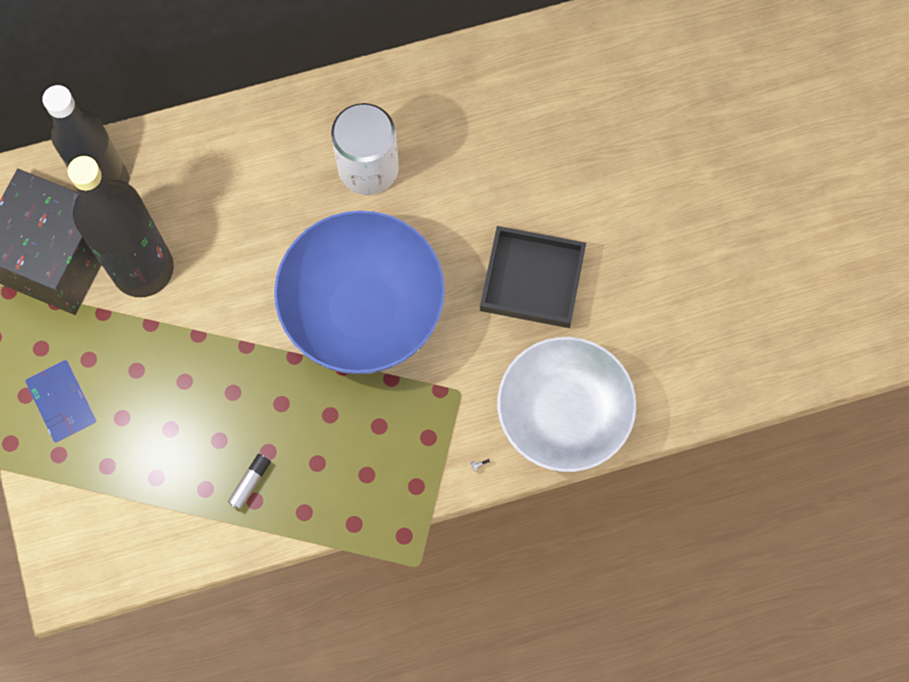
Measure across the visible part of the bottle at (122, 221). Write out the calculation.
Real size ≈ 7.3 cm
Edges: (87, 245), (144, 207)
Size in the image = √((144 - 87)² + (245 - 207)²) = 69 px
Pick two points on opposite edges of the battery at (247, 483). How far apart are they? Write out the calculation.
Real size ≈ 6.7 cm
Edges: (233, 506), (265, 456)
Size in the image = √((265 - 233)² + (506 - 456)²) = 59 px
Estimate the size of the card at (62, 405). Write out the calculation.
Real size ≈ 8.4 cm
Edges: (44, 369), (75, 431)
Size in the image = √((75 - 44)² + (431 - 369)²) = 69 px
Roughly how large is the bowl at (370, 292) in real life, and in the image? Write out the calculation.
Real size ≈ 19.6 cm
Edges: (274, 292), (444, 292)
Size in the image = 444 - 274 = 170 px
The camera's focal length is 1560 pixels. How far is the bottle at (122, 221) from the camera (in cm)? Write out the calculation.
Depth = focal length × real size / size in the image = 1560 × 7.3 / 69 = 165.0 cm
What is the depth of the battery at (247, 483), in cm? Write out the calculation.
Depth = focal length × real size / size in the image = 1560 × 6.7 / 59 = 177.2 cm
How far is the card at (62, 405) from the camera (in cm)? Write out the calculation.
Depth = focal length × real size / size in the image = 1560 × 8.4 / 69 = 189.9 cm
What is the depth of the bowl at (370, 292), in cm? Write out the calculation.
Depth = focal length × real size / size in the image = 1560 × 19.6 / 170 = 179.9 cm
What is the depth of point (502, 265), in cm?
185.9
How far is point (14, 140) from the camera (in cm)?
213.5
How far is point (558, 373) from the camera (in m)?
1.819
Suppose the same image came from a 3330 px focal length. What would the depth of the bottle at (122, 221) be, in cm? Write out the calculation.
Depth = focal length × real size / size in the image = 3330 × 7.3 / 69 = 352.3 cm
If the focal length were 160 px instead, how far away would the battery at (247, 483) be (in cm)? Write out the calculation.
Depth = focal length × real size / size in the image = 160 × 6.7 / 59 = 18.2 cm
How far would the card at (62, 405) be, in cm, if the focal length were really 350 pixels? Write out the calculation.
Depth = focal length × real size / size in the image = 350 × 8.4 / 69 = 42.6 cm
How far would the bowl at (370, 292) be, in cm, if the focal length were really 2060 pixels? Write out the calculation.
Depth = focal length × real size / size in the image = 2060 × 19.6 / 170 = 237.5 cm
